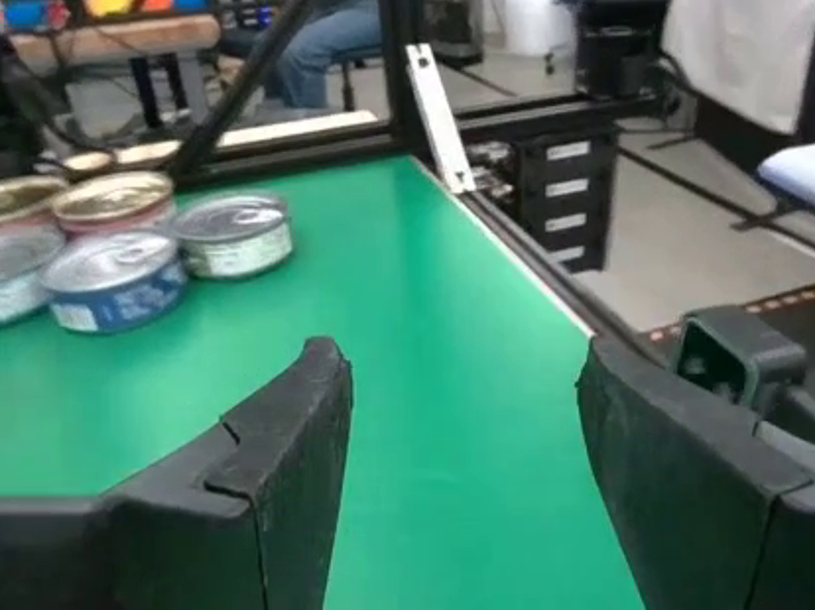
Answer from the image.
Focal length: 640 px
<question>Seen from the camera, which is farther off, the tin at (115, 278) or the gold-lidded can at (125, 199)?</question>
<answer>The more distant is the gold-lidded can.</answer>
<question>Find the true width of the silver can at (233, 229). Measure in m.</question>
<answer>It measures about 0.072 metres.</answer>
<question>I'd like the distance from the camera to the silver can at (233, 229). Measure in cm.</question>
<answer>Roughly 43.3 centimetres from the viewpoint.</answer>
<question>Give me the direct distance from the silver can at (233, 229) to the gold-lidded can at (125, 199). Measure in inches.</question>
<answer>Looks like 4.0 inches.</answer>
